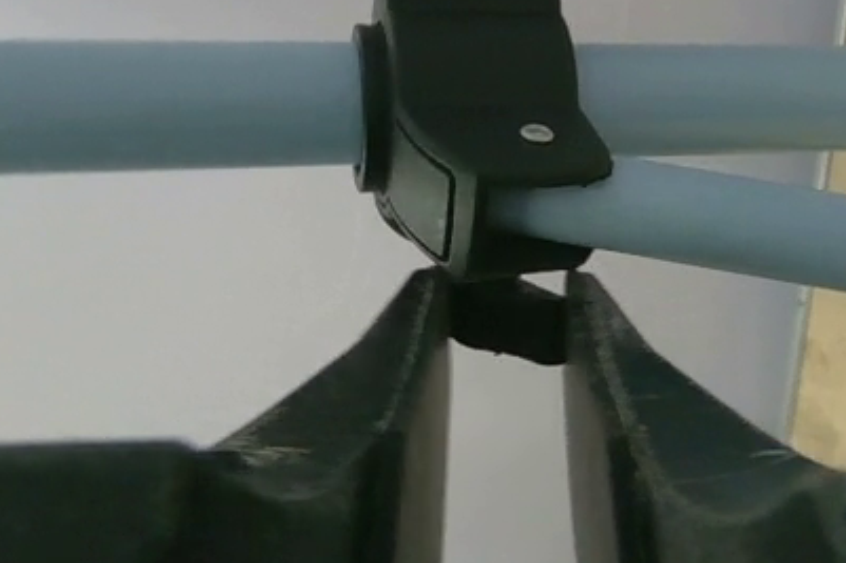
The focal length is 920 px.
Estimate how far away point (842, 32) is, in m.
0.571
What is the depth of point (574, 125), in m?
0.126
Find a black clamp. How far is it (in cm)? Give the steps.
Position in the image: (479, 127)
Edge pixels: (364, 83), (577, 80)
Span in the image = √((577 − 364)² + (83 − 80)²) = 213 px
True span ≈ 3.0 cm
Depth = focal length × true span ÷ span in the image = 920 × 3.0 ÷ 213 = 13.0 cm
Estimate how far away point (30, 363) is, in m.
0.539
